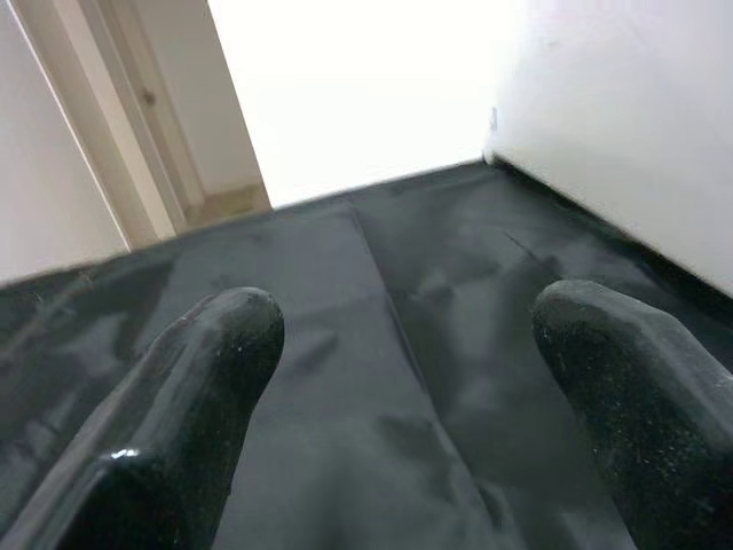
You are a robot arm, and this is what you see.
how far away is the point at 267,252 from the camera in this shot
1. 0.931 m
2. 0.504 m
2.
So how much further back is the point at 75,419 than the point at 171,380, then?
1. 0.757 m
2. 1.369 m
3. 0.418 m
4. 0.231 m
4.
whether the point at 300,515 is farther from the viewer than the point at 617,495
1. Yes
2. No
1.
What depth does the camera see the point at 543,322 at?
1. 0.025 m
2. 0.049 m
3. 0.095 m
3.
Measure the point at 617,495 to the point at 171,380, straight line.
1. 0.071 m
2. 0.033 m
1.
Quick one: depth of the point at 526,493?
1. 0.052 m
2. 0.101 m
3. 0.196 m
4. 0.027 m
3.
